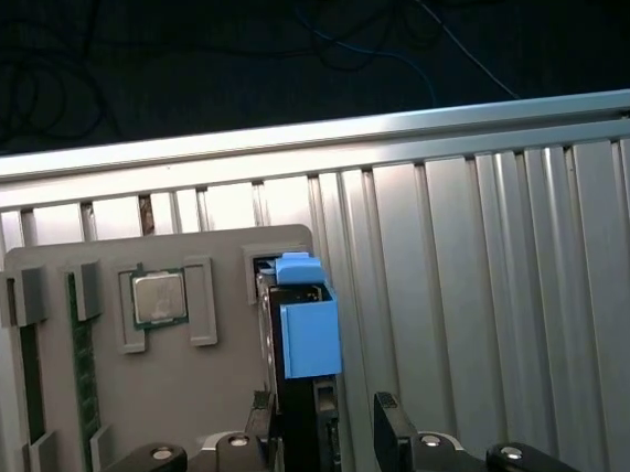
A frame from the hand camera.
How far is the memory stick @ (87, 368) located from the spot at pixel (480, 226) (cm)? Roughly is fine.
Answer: Close to 30 cm.
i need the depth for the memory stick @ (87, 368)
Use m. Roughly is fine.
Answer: 0.28 m from the camera.
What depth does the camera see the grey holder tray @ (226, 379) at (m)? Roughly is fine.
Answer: The grey holder tray @ (226, 379) sits about 0.30 m away.
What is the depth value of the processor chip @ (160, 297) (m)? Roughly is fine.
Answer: Around 0.29 m.
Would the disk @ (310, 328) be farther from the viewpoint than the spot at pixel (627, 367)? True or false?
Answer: false
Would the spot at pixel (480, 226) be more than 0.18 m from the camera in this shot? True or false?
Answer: true
